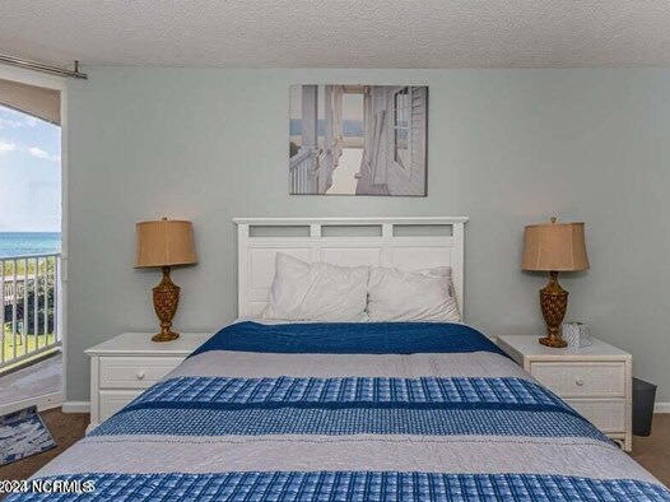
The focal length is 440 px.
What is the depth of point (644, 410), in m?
2.66
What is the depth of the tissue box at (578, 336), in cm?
265.8
